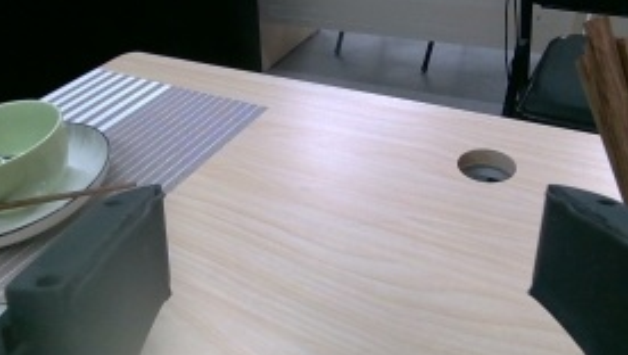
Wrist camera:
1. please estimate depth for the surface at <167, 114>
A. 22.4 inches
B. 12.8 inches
A
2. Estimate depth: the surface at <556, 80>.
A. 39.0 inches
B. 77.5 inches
A
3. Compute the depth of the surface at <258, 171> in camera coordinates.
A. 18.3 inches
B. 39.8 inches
A
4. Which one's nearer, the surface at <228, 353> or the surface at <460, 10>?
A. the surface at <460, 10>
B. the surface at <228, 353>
B
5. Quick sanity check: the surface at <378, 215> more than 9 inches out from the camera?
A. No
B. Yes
B
